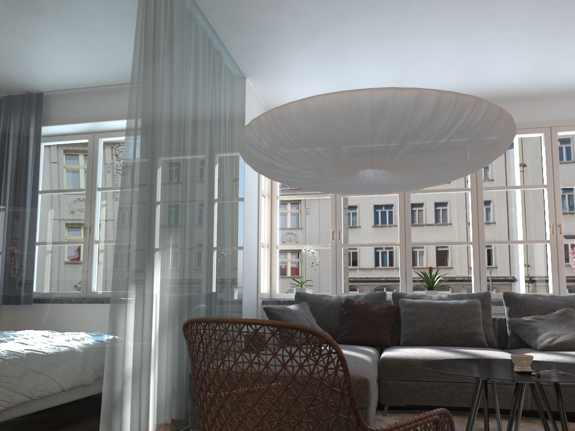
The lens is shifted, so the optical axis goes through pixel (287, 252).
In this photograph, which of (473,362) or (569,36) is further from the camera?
(569,36)

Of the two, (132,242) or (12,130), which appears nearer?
(12,130)

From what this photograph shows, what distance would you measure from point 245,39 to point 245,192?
125 cm

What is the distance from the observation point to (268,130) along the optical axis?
232cm

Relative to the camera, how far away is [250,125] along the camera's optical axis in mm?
2381

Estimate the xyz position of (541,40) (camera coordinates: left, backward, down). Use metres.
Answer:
(-1.95, -3.81, -1.63)

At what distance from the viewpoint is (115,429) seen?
2306mm

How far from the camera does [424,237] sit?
58.2 metres

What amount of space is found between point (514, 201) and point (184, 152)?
186ft

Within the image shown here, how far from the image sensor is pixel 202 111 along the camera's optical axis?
343 centimetres

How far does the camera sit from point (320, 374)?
2528 mm

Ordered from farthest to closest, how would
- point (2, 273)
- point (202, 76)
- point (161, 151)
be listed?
point (202, 76), point (161, 151), point (2, 273)

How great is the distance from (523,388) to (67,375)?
208 cm

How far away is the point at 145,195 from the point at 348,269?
6011 centimetres

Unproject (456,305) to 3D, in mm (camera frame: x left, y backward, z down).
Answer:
(-1382, -4055, 426)

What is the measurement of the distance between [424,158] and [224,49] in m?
2.24

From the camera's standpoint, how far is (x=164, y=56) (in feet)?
9.41

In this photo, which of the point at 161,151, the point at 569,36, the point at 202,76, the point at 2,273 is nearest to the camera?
the point at 2,273

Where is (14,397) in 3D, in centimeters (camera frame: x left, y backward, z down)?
(93, -170, 50)

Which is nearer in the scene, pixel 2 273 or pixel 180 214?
pixel 2 273

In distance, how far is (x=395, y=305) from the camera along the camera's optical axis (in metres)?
4.31

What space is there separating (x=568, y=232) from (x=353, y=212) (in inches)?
941

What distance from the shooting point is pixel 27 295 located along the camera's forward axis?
1769 mm
